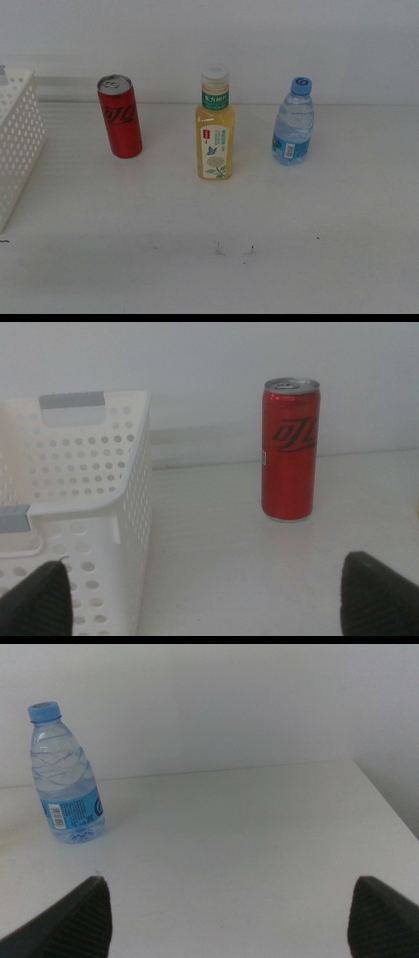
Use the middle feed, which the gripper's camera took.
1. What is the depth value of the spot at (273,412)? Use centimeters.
42.9
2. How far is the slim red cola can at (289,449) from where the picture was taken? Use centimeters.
43.9
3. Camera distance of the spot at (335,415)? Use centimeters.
62.3
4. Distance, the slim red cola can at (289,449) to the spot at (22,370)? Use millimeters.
363
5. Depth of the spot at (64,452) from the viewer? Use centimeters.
51.4
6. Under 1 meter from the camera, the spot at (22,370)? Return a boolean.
True
